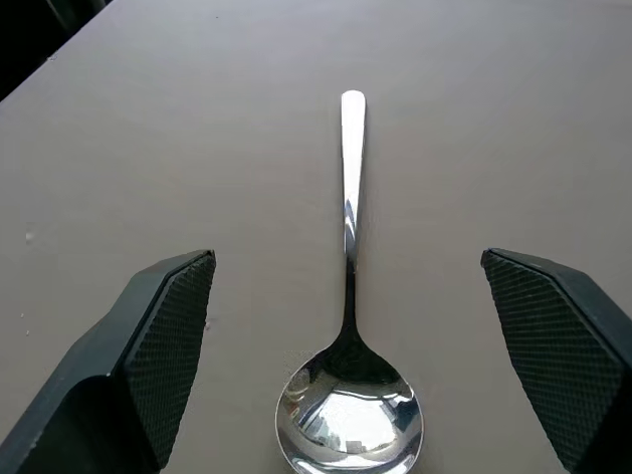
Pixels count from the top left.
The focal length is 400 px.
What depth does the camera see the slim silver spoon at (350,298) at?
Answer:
17.3 centimeters.
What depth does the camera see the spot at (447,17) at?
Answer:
30.4 centimeters.
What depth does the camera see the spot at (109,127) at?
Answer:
25.7 centimeters.
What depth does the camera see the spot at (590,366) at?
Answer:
6.4 centimeters.
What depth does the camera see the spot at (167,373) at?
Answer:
7.2 centimeters.
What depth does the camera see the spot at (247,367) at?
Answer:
15.7 centimeters.
